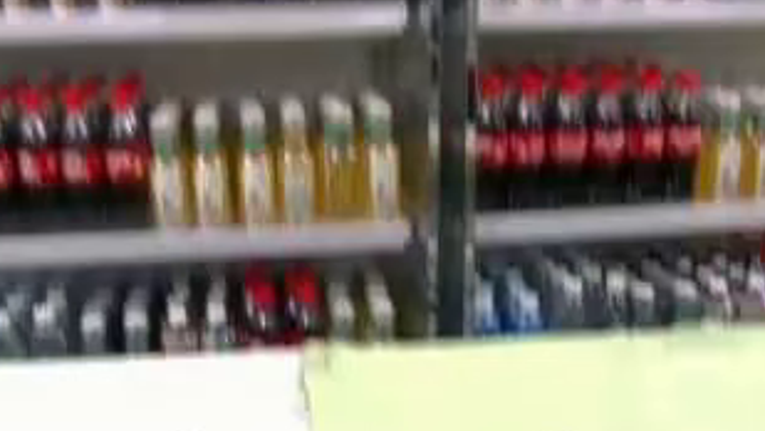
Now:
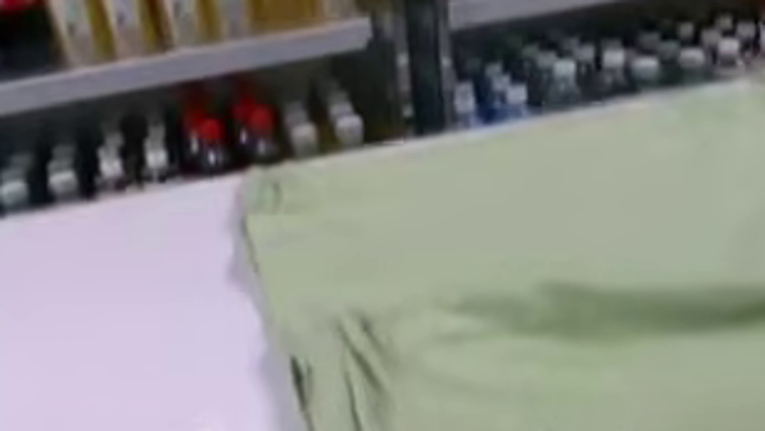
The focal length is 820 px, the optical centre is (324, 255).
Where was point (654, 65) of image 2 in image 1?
[651, 292]
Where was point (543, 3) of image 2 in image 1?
[557, 231]
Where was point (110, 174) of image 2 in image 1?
[175, 321]
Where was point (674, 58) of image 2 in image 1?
[670, 288]
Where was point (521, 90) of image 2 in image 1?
[533, 297]
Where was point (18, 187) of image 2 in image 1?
[98, 320]
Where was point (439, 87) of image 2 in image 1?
[461, 286]
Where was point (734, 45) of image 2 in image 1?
[723, 285]
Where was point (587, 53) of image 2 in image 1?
[595, 272]
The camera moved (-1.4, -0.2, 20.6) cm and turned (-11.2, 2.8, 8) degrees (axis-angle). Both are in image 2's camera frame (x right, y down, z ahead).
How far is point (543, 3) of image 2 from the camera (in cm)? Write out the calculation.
In image 1: (557, 231)
Lens distortion: small
Without the rotation = (557, 231) rotated by (11.2, -2.8, -8) degrees = (503, 39)
Disparity in x = 503 - 543 = -40 px
Pixels from centre = 503 - 324 = 179 px
Depth = (focal length · move right - pixels from centre · move ahead) / disparity = (820 · (-1.4) - 179 · 20.6) / (-40) = (-1148 - 3687.4) / (-40) = -4835.4 / (-40) = 120.9 cm
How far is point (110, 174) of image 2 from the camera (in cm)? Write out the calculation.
In image 1: (175, 321)
Lens distortion: small
Without the rotation = (175, 321) rotated by (11.2, -2.8, -8) degrees = (133, 184)
Disparity in x = 133 - 110 = 23 px
Pixels from centre = 133 - 324 = -191 px
Depth = (focal length · move right - pixels from centre · move ahead) / disparity = (820 · (-1.4) - (-191) · 20.6) / 23 = (-1148 - (-3934.6)) / 23 = 2786.6 / 23 = 121.2 cm
